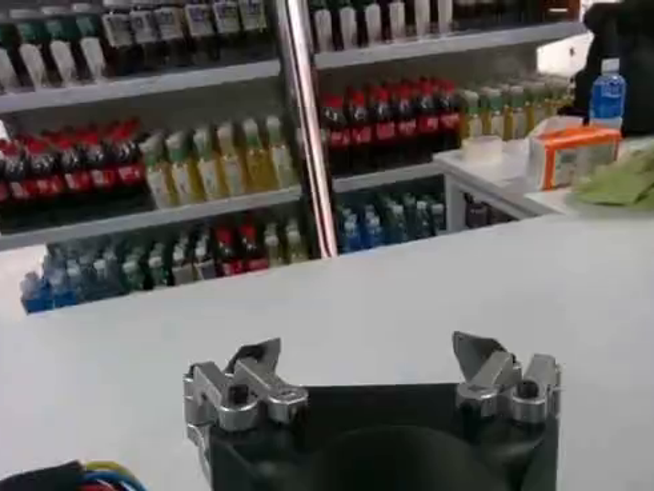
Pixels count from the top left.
The distance from the camera to the spot at pixel (428, 63) is 160 centimeters.
Looking through the camera, the spot at pixel (434, 179) is about 157 centimeters away.
The range from the camera to the spot at pixel (341, 68) is 154 centimeters.
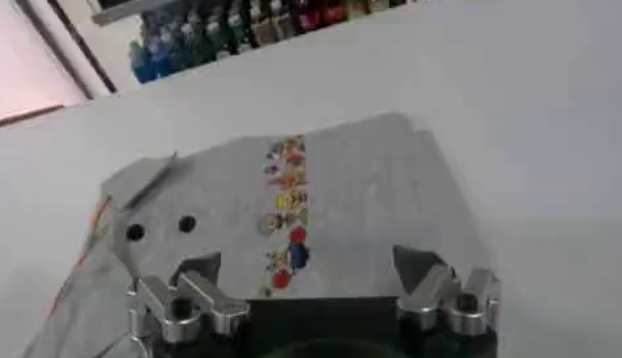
The distance from the camera to the spot at pixel (583, 134) is 31 centimeters.
Looking through the camera, the spot at pixel (527, 104) is about 35 centimeters away.
The range from the camera to the spot at pixel (63, 130) is 59 centimeters.
